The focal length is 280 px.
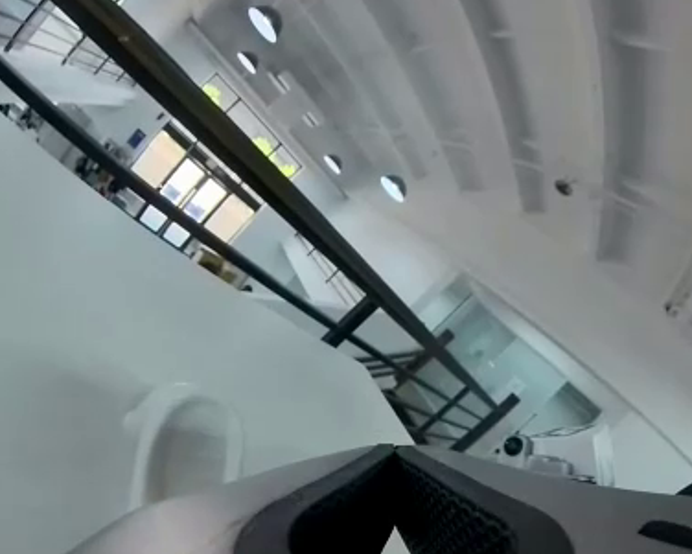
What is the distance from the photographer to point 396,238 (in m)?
6.057

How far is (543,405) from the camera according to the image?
12.997ft

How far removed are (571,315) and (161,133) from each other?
858.5cm

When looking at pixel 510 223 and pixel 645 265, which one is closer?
pixel 645 265

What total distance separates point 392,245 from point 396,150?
2.170 metres

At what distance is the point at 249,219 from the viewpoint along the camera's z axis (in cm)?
685.5

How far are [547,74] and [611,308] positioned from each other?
10.307 feet

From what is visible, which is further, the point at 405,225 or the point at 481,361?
the point at 405,225

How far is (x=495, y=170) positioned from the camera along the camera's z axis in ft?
13.928

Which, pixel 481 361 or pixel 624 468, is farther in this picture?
pixel 481 361

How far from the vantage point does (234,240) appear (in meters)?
6.444

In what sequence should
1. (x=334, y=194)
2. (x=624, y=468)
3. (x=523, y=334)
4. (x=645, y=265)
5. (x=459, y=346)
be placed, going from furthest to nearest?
(x=334, y=194), (x=459, y=346), (x=523, y=334), (x=645, y=265), (x=624, y=468)

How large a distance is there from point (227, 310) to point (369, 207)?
673.3 centimetres

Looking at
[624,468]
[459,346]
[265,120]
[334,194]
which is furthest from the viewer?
[334,194]

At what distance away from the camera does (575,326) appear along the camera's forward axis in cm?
307.0

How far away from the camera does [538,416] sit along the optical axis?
3.935m

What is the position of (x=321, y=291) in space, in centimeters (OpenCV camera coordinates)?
(-54.5, 31.6, 609.8)

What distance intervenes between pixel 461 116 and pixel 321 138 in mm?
3677

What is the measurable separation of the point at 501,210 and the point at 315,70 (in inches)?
189.46

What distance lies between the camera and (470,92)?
3486 millimetres

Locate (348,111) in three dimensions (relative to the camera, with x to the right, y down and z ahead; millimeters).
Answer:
(-17, -3746, 5955)

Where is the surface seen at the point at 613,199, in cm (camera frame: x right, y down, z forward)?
(313.6, -105.1, 242.4)

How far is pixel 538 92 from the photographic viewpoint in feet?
8.437
